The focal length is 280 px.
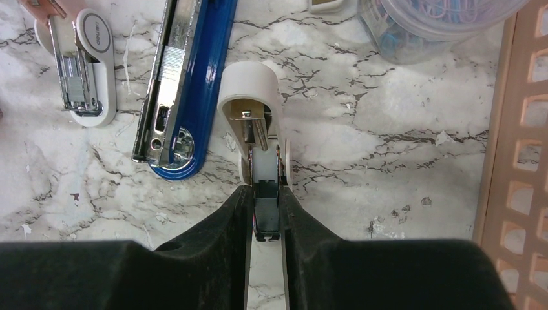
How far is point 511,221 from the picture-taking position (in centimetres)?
13.8

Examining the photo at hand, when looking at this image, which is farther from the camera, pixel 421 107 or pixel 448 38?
pixel 421 107

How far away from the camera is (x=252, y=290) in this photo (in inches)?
7.16

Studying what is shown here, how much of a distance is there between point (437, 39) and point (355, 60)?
0.172ft

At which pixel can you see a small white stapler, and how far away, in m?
(252, 110), 0.107 m

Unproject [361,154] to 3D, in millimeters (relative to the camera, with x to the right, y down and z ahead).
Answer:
(50, -1, 165)

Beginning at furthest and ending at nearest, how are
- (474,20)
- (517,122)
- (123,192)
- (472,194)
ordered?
(123,192) > (472,194) > (517,122) > (474,20)

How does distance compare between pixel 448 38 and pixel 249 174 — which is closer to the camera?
pixel 448 38

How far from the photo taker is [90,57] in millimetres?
161

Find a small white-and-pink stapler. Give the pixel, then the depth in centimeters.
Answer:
(84, 71), 15.9 centimeters

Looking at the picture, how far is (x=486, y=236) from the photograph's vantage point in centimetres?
15.3

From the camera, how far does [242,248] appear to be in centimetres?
10.6

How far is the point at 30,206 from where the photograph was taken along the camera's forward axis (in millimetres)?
192

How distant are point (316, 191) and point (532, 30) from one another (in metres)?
0.13

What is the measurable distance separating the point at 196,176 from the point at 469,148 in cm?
16.2

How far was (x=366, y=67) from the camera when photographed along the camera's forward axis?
159mm

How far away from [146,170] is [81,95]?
0.185ft

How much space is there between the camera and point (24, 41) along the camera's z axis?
179mm

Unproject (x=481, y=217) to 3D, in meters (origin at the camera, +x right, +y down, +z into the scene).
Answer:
(0.116, 0.035, 0.157)
